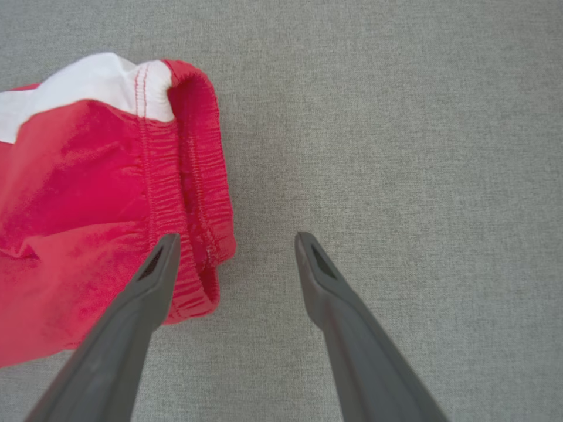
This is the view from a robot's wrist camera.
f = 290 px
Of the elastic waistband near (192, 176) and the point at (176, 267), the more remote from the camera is the elastic waistband near (192, 176).
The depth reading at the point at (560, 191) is 7.0 in.
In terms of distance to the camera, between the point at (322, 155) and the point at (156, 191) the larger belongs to the point at (322, 155).
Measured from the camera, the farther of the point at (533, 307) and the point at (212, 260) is the point at (533, 307).
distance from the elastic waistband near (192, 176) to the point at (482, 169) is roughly 6.4 in
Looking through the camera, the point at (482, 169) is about 6.9 in away.
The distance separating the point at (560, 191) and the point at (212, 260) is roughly 7.9 in.
